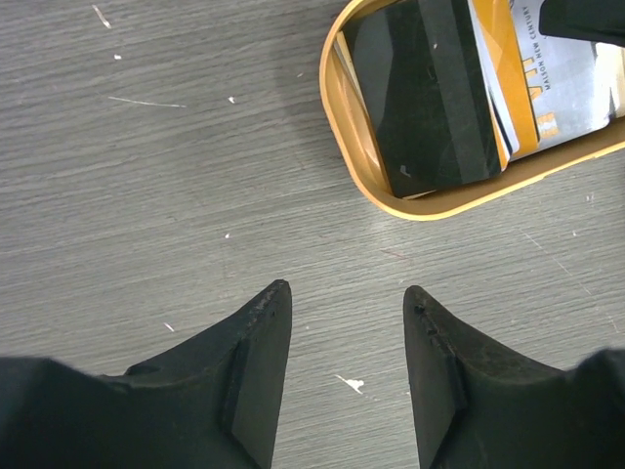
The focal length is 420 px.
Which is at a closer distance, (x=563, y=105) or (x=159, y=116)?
(x=563, y=105)

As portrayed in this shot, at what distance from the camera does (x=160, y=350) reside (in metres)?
0.268

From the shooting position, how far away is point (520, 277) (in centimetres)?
24.8

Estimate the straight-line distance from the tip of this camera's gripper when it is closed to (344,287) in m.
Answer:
0.104

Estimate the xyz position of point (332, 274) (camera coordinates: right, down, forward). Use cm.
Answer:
(1.2, 2.3, 24.9)

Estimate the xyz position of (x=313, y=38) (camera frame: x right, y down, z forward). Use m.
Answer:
(0.001, -0.095, 0.206)

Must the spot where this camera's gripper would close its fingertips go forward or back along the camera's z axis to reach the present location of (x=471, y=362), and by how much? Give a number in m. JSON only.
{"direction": "back", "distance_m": 0.079}

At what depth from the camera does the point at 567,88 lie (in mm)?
185

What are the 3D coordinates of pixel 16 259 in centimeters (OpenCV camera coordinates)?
(-16.3, 1.4, 24.8)

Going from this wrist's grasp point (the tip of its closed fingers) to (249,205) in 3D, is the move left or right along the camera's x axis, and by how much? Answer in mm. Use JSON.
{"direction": "left", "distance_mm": 46}

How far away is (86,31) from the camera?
0.207 meters

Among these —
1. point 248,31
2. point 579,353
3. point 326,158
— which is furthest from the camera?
point 579,353

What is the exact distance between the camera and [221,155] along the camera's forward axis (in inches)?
8.90

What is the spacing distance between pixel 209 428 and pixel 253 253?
0.183 m

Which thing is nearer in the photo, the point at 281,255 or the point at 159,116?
the point at 159,116

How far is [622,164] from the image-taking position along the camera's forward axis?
224 mm

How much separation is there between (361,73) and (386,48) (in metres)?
0.015

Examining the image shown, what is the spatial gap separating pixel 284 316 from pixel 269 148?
0.119m

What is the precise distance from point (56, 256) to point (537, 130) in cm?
26.3

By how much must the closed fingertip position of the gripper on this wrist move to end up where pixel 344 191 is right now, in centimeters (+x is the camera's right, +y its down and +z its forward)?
(0.6, -4.3, 8.3)

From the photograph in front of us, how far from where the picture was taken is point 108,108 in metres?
0.219

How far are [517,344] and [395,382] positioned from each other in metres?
0.084

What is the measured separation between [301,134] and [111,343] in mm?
171

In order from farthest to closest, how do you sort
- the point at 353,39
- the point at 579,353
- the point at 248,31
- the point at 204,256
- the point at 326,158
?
the point at 579,353 > the point at 204,256 > the point at 326,158 > the point at 248,31 > the point at 353,39

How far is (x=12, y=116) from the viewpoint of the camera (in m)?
0.221

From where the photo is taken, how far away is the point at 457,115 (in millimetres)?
186
